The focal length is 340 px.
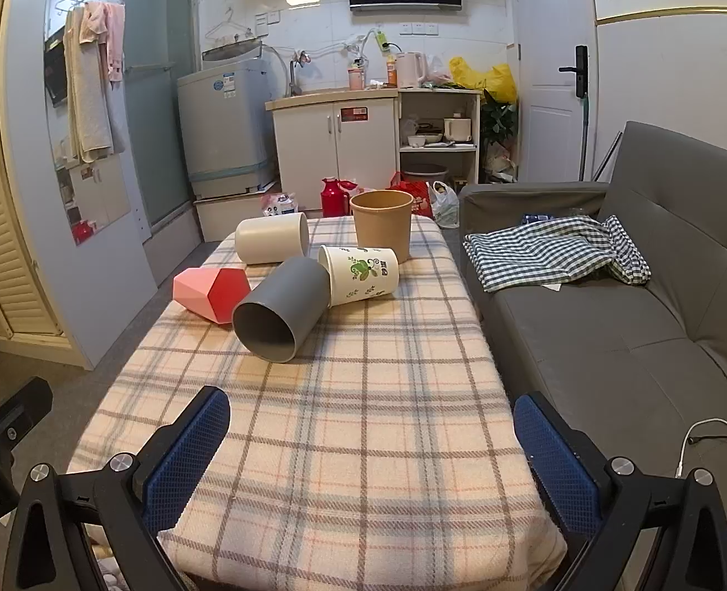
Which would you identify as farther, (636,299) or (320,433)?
(636,299)

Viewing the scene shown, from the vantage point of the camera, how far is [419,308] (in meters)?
0.382

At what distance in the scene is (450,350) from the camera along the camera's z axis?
318 mm

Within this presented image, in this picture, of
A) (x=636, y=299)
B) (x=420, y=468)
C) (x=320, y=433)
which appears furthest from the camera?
(x=636, y=299)

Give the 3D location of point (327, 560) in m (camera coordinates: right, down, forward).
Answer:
(-0.023, 0.159, 0.159)

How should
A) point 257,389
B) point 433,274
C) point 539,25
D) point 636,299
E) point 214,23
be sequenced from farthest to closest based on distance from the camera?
point 214,23
point 539,25
point 636,299
point 433,274
point 257,389

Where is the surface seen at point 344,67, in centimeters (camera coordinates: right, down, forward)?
(-13.3, -148.7, 187.3)

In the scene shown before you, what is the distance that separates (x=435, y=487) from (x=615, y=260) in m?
0.864

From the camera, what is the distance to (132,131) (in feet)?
4.162

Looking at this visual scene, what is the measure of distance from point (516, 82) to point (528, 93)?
7.63 inches

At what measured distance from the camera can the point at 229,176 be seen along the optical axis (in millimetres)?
1815

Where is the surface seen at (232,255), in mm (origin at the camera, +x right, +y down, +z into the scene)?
(-219, -67, 539)

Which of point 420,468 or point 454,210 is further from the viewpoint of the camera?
point 454,210

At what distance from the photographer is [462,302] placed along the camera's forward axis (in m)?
0.382

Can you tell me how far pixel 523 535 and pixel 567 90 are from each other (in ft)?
5.722

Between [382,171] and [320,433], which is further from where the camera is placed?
[382,171]

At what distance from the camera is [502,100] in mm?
1684

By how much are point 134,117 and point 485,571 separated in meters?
1.978

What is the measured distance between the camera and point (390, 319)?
36.7 cm

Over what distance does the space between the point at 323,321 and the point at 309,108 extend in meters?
1.717

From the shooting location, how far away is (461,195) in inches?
41.18

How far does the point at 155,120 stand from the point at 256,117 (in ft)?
1.974

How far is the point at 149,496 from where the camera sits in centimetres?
5.7
